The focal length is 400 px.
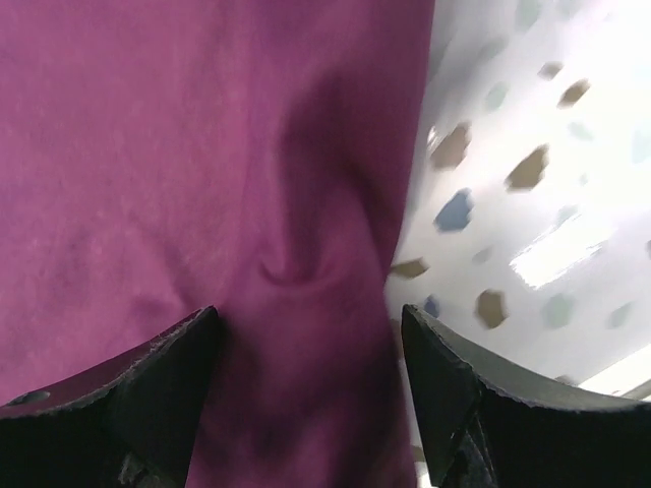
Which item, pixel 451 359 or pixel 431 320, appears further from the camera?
pixel 431 320

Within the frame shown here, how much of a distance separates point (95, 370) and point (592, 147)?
0.175 metres

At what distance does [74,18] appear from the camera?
0.137m

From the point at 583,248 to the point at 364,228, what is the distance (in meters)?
0.086

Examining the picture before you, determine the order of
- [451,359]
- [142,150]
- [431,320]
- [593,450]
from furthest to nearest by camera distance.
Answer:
[142,150] → [431,320] → [451,359] → [593,450]

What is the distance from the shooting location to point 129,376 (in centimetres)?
8.4

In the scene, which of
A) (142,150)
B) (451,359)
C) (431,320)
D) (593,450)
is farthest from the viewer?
(142,150)

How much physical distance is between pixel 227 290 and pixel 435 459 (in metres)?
0.090

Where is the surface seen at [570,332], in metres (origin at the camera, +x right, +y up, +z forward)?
(0.094, -0.034, 0.155)

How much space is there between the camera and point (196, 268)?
0.503ft

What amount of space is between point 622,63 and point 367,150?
0.099 meters

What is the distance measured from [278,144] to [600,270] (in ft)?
0.424

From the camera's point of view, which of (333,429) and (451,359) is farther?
(333,429)

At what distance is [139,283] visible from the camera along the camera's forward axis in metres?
0.156

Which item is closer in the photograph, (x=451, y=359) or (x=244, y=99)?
(x=451, y=359)

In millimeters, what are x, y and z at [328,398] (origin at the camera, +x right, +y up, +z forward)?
(-1, -54, 140)

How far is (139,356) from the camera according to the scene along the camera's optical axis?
0.315ft

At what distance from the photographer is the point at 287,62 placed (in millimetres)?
119

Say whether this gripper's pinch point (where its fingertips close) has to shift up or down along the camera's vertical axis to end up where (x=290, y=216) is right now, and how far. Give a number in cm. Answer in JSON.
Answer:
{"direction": "up", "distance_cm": 3.4}

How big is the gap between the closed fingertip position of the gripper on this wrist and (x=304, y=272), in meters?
0.021

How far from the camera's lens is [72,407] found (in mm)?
65

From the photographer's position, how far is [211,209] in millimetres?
150

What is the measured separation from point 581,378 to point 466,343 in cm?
8.6

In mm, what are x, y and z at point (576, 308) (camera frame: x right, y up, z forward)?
(96, -24, 154)

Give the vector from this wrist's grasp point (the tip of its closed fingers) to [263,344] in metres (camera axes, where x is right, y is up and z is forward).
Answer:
(-0.016, -0.009, -0.010)

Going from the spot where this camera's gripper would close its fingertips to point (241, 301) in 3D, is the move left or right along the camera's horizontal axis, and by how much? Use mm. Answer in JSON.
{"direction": "left", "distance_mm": 24}

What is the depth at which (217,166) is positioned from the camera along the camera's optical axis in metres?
0.147
